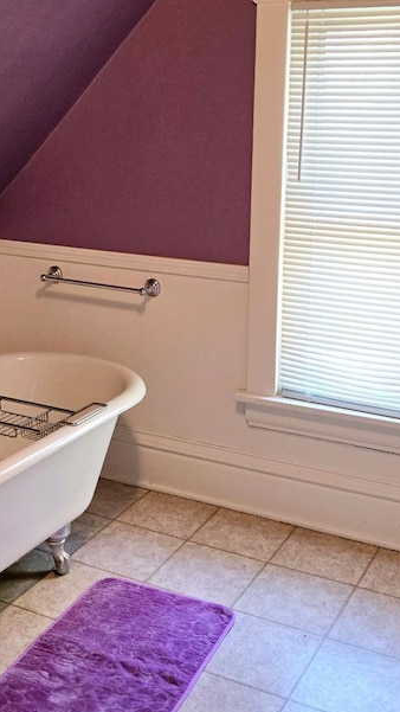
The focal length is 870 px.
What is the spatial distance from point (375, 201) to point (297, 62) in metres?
0.54

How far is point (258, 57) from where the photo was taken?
2942 millimetres

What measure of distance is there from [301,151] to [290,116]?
0.41ft

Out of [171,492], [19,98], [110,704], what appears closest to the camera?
[110,704]

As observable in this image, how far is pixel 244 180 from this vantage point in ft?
10.2

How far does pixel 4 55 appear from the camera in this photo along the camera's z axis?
2737 millimetres

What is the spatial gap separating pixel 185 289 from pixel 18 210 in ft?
2.72

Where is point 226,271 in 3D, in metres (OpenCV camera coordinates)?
(0.10, -0.31, 3.22)

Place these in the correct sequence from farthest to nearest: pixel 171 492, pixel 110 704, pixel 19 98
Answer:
pixel 171 492 > pixel 19 98 > pixel 110 704

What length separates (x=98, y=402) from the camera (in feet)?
10.6

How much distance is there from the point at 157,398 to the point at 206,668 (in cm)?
122

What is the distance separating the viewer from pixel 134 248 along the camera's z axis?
340cm

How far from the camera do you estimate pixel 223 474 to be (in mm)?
3473

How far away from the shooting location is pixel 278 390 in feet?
10.7

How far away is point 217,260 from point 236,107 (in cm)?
56

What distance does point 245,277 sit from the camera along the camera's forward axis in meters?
3.20

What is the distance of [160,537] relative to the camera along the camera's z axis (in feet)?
10.7

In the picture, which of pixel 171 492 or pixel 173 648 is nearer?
pixel 173 648

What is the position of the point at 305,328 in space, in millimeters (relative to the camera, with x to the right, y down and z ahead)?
(379, -101, 3152)

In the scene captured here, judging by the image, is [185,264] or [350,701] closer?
[350,701]

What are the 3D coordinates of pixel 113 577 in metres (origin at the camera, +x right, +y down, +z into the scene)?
(-0.29, 0.74, 2.98)

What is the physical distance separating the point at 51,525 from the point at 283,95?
1625mm

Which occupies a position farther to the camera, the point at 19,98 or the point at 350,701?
the point at 19,98
